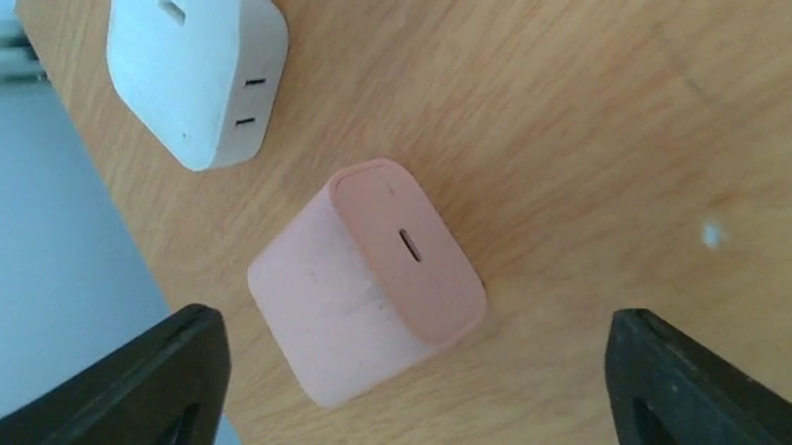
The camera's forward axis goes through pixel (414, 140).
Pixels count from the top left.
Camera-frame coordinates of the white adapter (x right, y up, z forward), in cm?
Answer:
(-5.8, 2.7, 14.8)
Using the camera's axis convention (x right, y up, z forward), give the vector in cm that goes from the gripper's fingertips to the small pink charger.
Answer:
(-1.0, 0.5, 1.3)
